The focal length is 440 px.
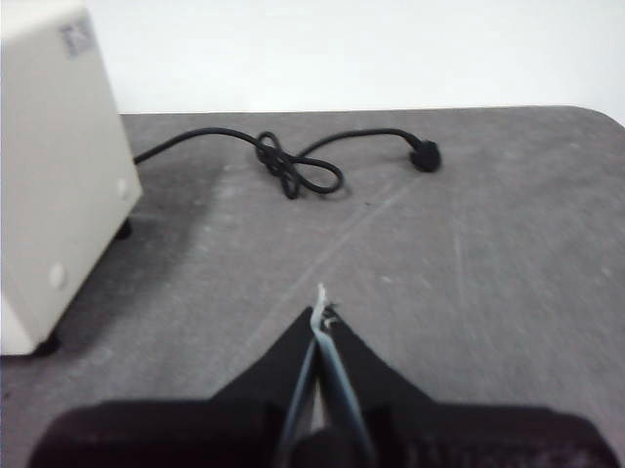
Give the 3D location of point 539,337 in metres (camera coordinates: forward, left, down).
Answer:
(0.316, -0.156, 0.075)

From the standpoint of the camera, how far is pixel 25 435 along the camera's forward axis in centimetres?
26.4

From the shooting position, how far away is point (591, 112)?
678mm

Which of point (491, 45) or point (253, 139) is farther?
point (491, 45)

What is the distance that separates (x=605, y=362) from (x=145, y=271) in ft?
1.187

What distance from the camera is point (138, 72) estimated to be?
0.680m

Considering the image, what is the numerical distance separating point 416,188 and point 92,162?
32.5 centimetres

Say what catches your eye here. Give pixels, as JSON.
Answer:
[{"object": "black cord", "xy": [294, 171]}]

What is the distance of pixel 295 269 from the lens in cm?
38.6

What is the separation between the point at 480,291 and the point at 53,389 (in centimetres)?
31.8

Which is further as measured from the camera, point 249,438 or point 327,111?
point 327,111

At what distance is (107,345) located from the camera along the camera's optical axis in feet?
1.048

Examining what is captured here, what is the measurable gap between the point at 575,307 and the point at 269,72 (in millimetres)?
527

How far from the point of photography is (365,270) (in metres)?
0.382

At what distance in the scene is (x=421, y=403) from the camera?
78mm

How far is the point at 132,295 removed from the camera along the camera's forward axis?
362 millimetres

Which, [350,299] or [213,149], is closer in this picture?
[350,299]

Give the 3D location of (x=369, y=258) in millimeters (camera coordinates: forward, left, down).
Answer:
(395, -44, 24)
